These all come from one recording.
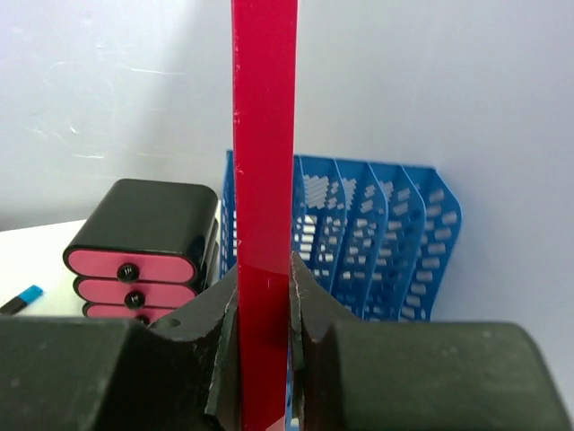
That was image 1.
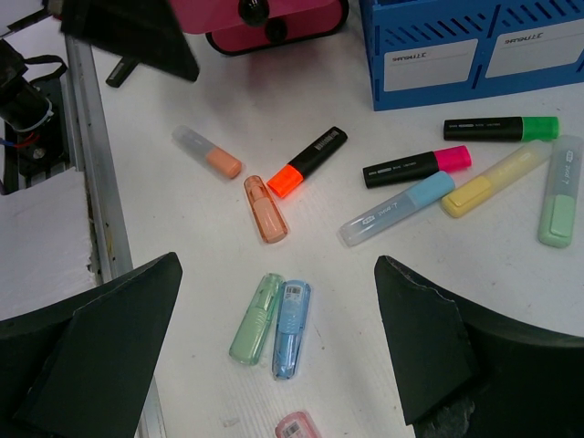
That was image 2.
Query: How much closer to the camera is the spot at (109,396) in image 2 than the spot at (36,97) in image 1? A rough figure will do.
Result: 57 cm
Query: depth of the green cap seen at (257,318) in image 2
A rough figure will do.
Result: approximately 32 cm
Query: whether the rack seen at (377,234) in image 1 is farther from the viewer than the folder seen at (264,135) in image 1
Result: yes
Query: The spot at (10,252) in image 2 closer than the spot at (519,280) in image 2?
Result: no
